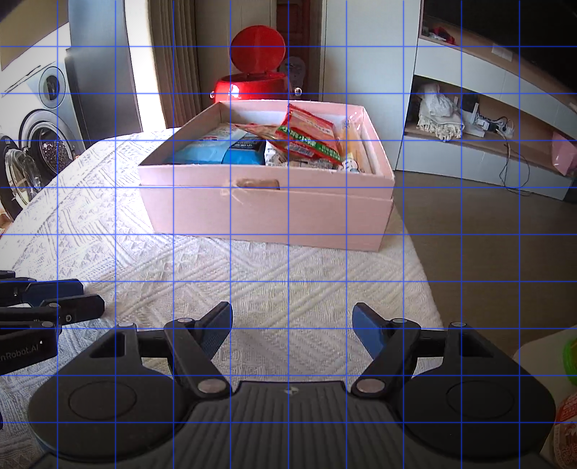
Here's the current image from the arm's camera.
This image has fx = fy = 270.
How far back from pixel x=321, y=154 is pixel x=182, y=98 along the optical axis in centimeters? Around 54 centimeters
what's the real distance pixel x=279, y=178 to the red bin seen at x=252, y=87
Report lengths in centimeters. Around 65 centimeters
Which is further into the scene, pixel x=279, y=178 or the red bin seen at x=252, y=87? The red bin seen at x=252, y=87
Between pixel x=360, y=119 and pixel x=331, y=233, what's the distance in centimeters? Around 19 centimeters
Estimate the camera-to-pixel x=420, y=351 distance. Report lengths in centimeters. Around 8 centimeters
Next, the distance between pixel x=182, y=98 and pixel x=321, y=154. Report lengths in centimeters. Around 79 centimeters
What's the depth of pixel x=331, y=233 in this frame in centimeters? Around 20 centimeters
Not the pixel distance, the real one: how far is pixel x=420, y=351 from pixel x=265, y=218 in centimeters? Around 15 centimeters
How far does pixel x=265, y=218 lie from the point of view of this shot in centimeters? Around 20 centimeters
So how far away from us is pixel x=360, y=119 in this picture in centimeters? Around 31 centimeters
